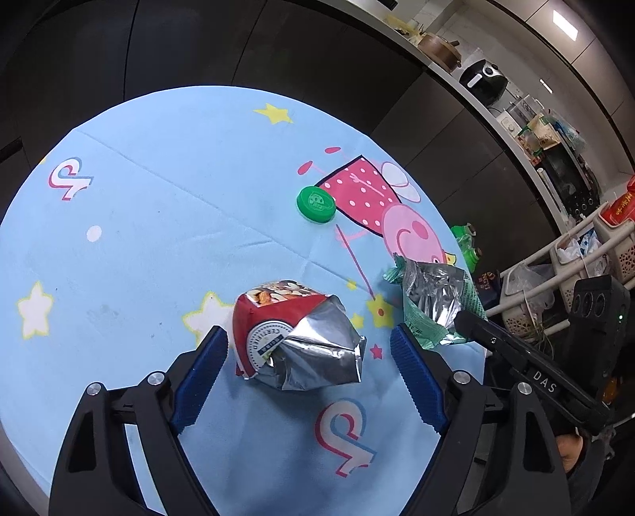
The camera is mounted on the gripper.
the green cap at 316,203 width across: 3.7 cm.
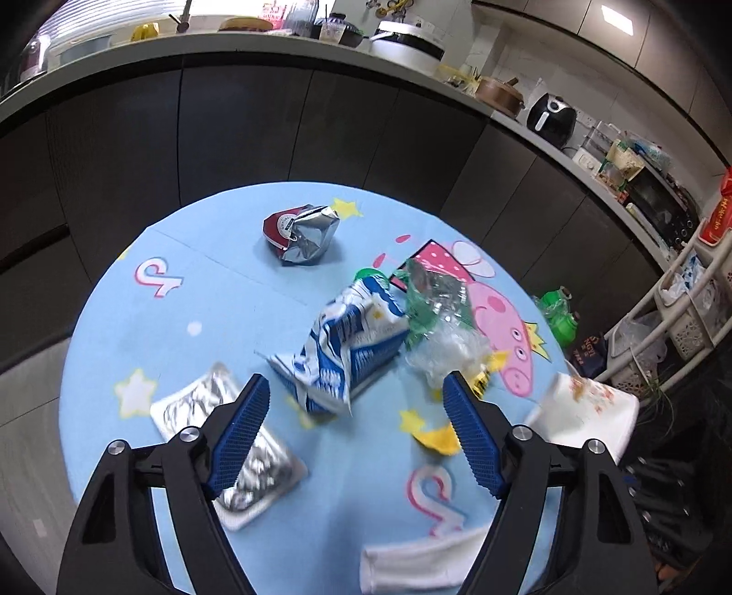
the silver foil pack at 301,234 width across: 6.9 cm.
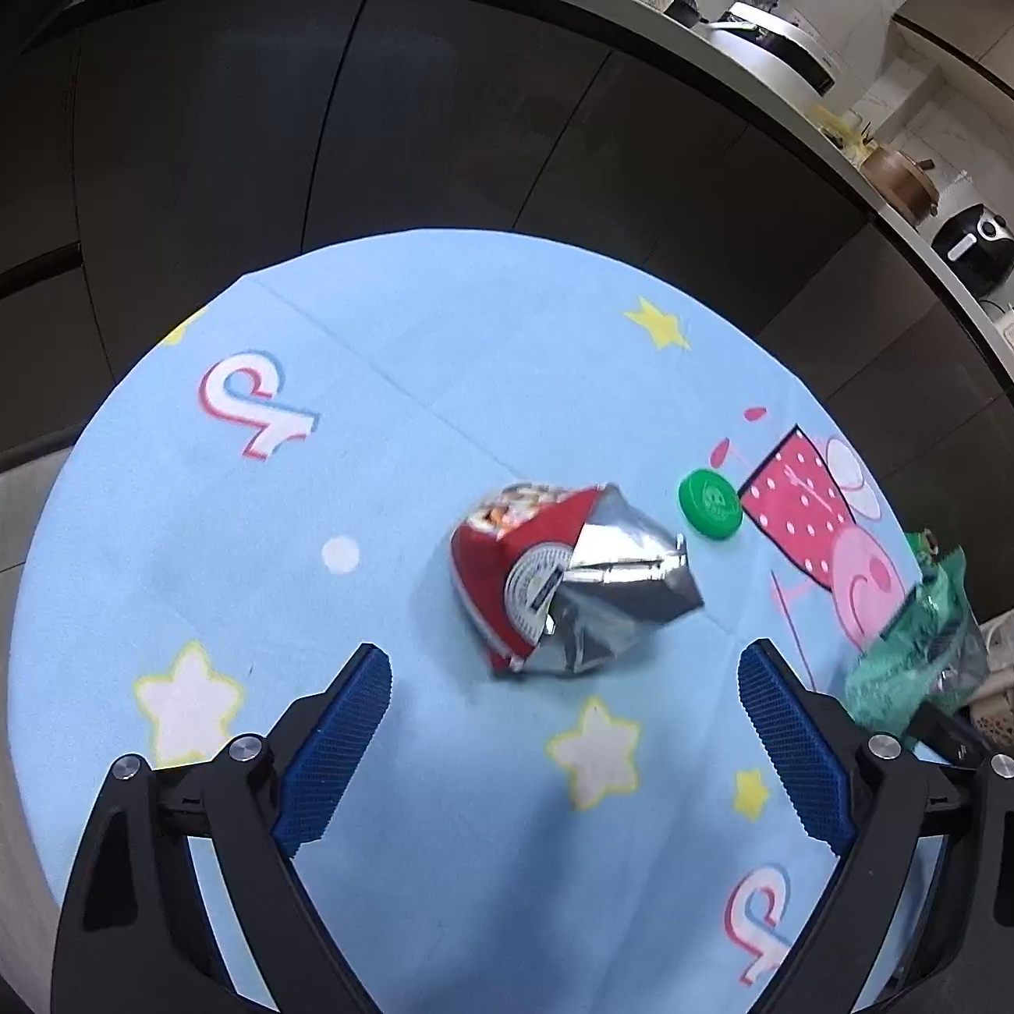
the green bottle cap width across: 3.7 cm.
